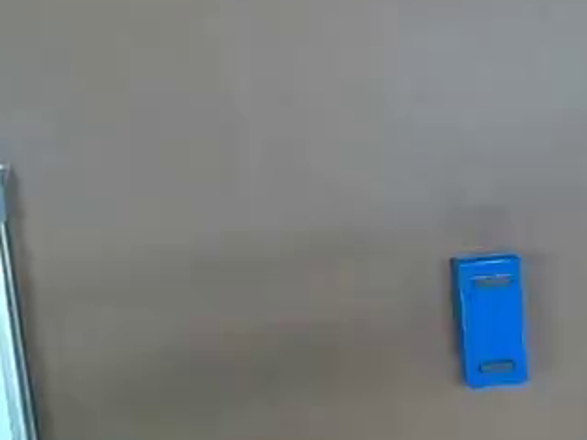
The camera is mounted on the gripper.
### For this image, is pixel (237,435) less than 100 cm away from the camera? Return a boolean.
True

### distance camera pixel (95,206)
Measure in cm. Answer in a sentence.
The camera sees pixel (95,206) at a depth of 65 cm.

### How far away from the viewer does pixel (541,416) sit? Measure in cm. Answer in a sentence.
From where the picture was taken, pixel (541,416) is about 61 cm away.

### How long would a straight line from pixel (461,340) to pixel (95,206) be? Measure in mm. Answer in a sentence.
distance from pixel (461,340) to pixel (95,206) is roughly 335 mm

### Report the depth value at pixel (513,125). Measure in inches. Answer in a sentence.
The camera is separated from pixel (513,125) by 23 in.

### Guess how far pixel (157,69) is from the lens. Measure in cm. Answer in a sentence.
The distance between the lens and pixel (157,69) is 63 cm.

